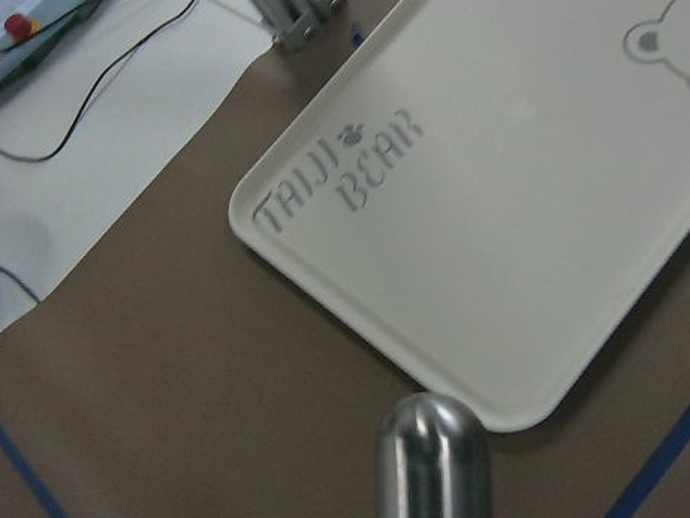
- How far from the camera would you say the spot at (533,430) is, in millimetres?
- 372 mm
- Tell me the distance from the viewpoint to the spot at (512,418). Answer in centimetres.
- 37.3 cm
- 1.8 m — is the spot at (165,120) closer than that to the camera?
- yes
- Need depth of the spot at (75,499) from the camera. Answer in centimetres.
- 46.5 cm
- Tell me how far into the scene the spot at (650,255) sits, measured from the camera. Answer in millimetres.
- 381 mm
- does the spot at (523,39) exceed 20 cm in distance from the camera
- yes
